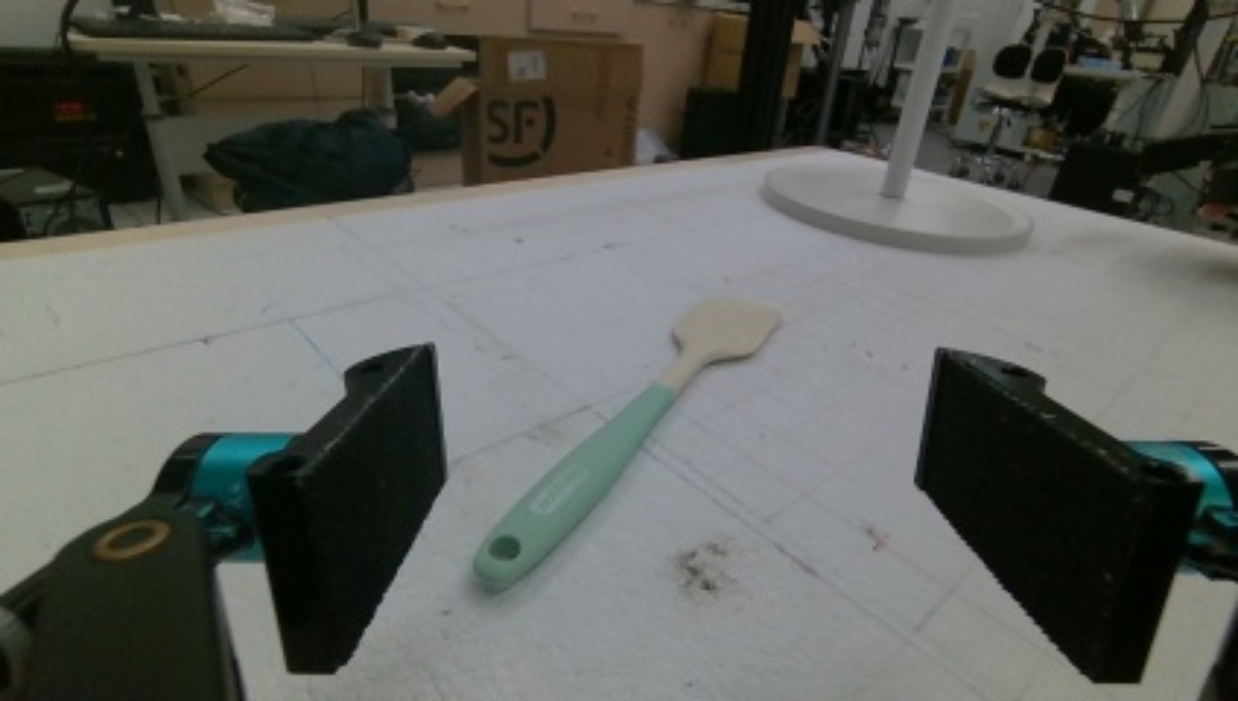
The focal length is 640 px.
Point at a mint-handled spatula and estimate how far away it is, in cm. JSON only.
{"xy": [725, 328], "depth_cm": 30.7}
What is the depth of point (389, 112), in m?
1.878
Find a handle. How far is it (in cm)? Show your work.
Pixel: (564, 495)
Edges: (556, 465), (594, 502)
Size in the image = sqrt((594 - 556)^2 + (502 - 465)^2) = 53 px
True size ≈ 1.6 cm
Distance = focal length * true size / size in the image = 640 * 1.6 / 53 = 19.3 cm
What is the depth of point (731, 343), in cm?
29.2
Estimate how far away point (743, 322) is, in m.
0.314
